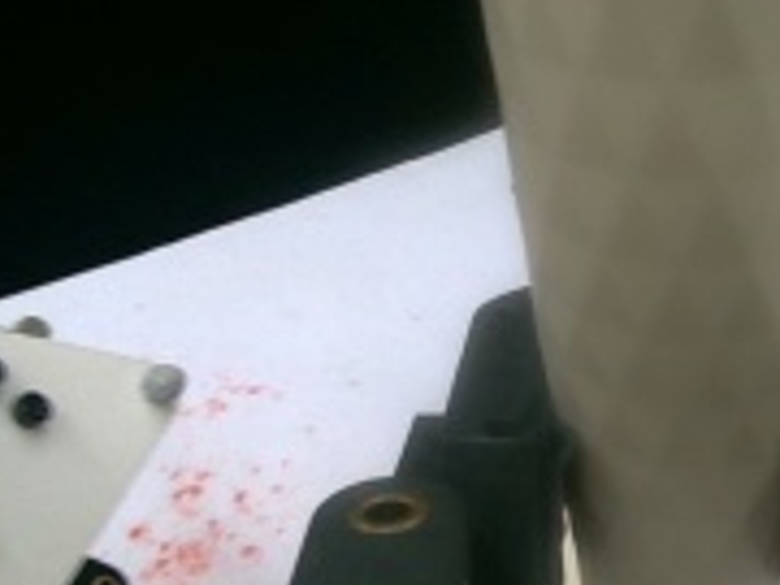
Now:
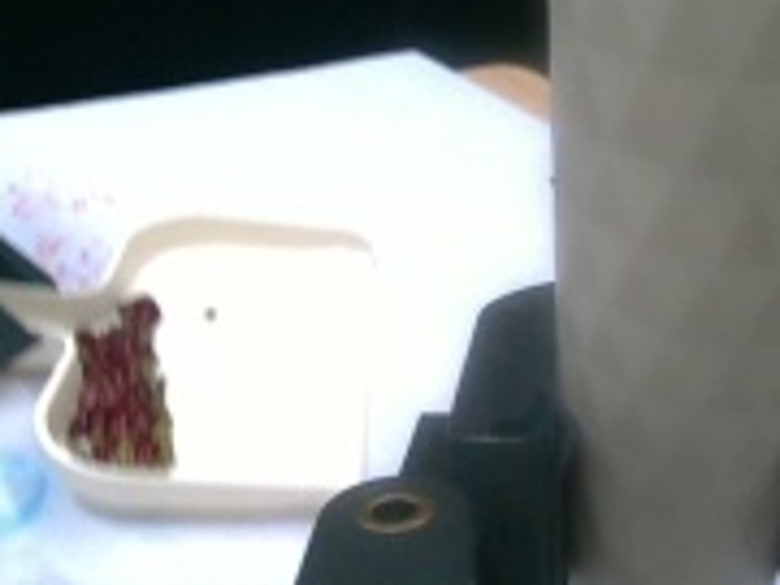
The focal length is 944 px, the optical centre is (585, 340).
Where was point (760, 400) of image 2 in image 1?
moved
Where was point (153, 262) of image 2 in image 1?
hidden
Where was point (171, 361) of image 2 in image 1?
out of view
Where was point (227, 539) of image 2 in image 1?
out of view
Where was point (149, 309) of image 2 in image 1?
out of view
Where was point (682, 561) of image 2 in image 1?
moved
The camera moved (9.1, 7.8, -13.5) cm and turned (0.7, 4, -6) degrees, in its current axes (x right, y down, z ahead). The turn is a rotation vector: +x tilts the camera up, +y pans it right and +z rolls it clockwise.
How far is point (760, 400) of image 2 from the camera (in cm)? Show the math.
Same point in image 1: it moved, so can't triangulate
Depth ≈ 7.9 cm
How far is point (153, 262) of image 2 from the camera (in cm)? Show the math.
Same point in image 1: hidden, so can't triangulate
Depth ≈ 41.3 cm
